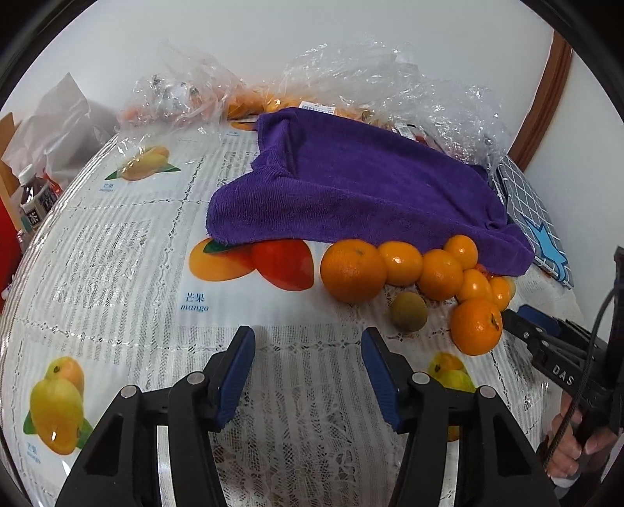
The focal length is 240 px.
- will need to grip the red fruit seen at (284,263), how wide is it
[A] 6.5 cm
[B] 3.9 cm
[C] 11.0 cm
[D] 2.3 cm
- B
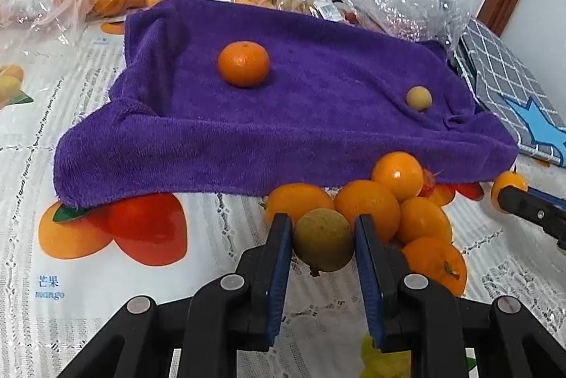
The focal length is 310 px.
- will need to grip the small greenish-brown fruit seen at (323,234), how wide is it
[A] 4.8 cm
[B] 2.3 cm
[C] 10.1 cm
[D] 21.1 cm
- B
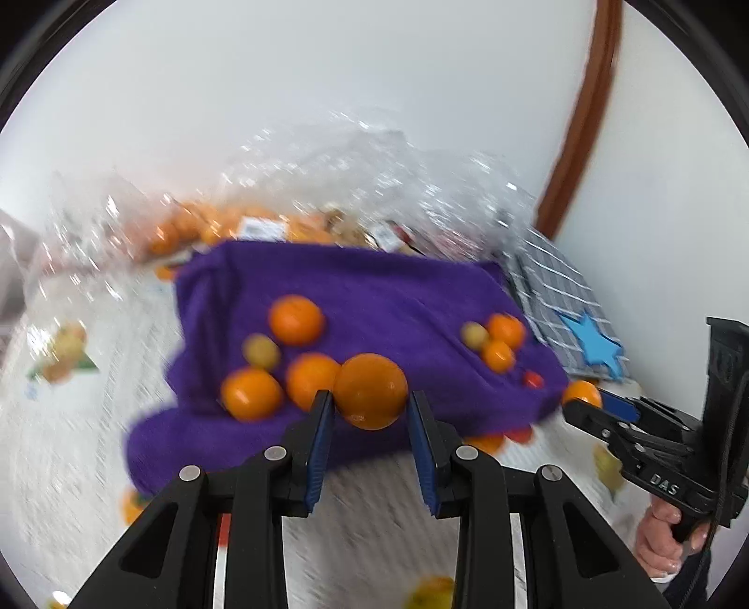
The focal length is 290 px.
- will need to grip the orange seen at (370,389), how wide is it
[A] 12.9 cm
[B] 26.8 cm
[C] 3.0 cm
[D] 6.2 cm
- C
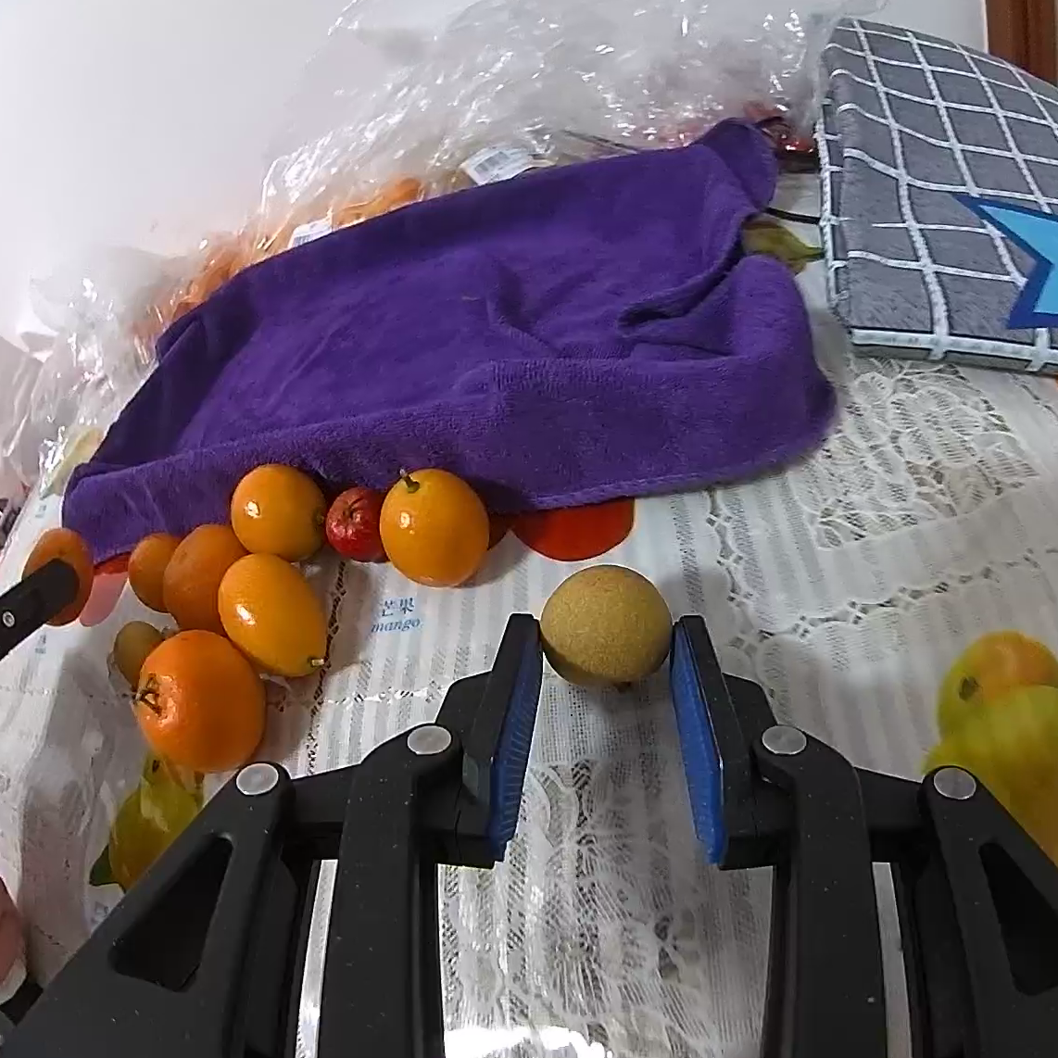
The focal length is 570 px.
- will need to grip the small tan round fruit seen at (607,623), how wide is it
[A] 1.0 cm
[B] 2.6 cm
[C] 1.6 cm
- B
